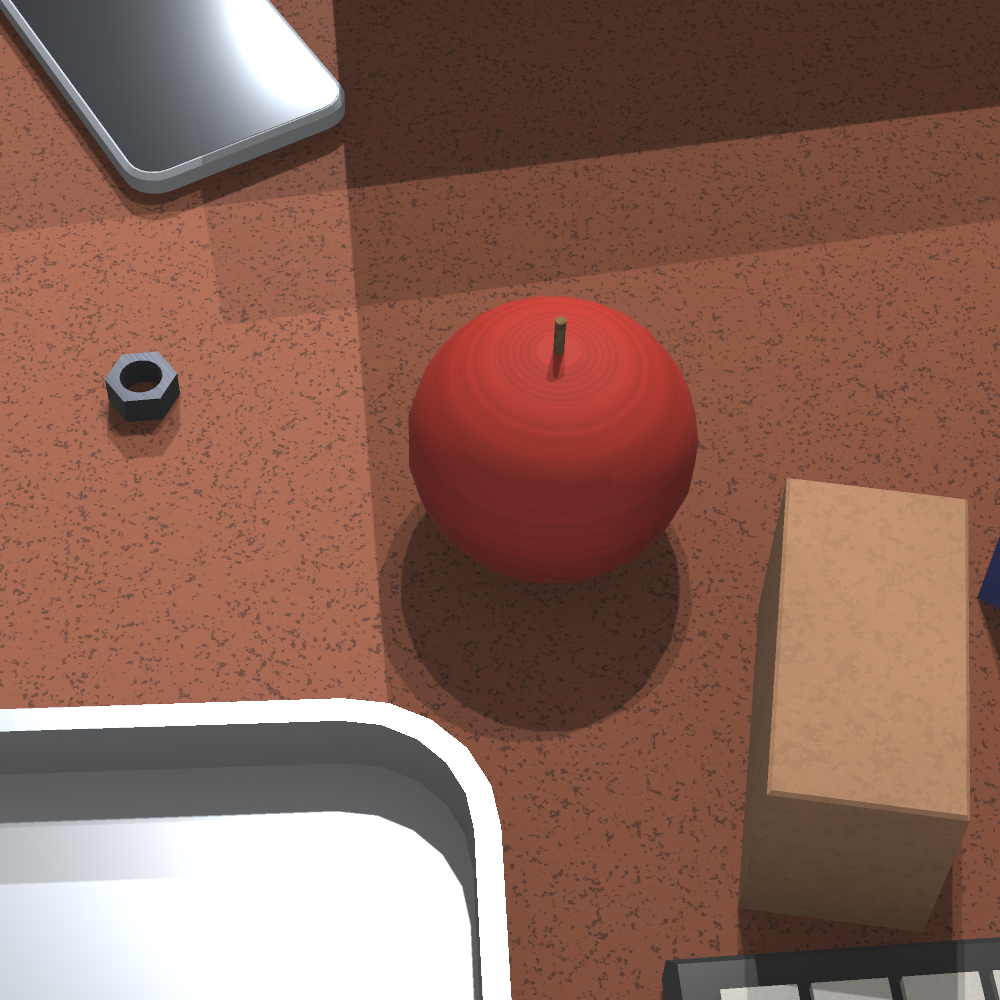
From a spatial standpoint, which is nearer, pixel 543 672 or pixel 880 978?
pixel 880 978

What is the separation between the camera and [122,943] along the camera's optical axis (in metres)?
0.440

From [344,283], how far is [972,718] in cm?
20.5

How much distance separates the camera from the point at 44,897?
0.446 meters

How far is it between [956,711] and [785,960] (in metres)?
0.063

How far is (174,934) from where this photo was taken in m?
0.441

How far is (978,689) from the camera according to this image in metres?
0.488

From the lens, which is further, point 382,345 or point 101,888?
point 382,345

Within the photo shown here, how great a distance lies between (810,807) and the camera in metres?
0.413

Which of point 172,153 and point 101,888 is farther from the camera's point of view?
point 172,153

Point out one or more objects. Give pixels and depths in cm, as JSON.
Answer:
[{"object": "box", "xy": [859, 707], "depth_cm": 42.3}]

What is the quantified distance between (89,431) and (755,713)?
0.187 meters

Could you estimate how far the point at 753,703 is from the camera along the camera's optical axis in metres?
0.479

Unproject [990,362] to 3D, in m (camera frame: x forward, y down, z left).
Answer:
(0.551, -0.037, -0.131)

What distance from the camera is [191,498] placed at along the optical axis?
51.7 centimetres

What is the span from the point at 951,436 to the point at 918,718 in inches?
5.21

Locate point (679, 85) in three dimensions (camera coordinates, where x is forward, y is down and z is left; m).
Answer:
(0.616, -0.124, -0.054)

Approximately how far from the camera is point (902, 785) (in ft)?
1.354
